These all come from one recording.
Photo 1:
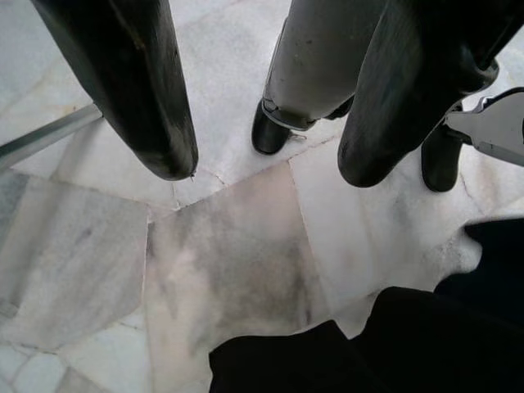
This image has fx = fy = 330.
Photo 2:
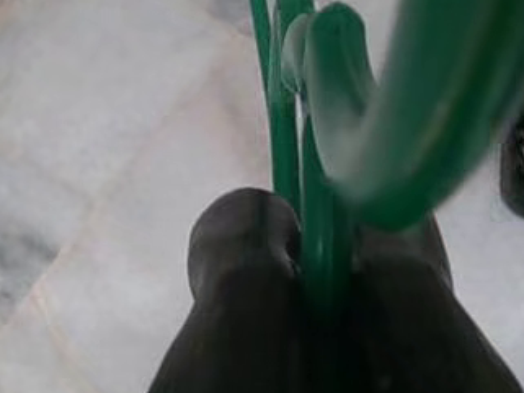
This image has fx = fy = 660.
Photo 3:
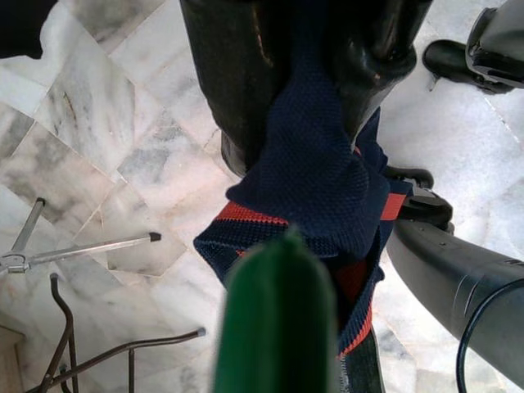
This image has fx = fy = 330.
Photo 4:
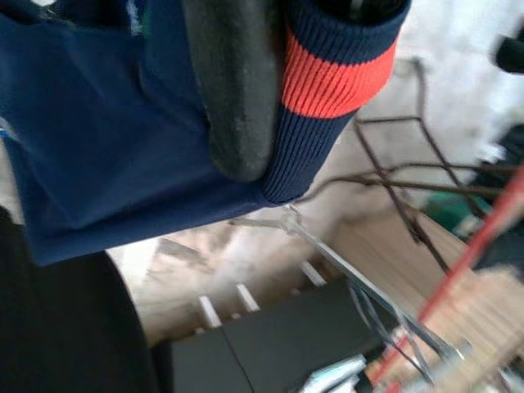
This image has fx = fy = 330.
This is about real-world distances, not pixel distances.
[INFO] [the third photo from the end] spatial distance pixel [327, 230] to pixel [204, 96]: 55.6 centimetres
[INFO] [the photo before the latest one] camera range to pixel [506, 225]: 75.9 centimetres
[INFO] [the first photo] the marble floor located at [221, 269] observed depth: 61.2 centimetres
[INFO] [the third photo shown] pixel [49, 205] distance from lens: 106.3 centimetres
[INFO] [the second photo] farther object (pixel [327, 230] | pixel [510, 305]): pixel [510, 305]
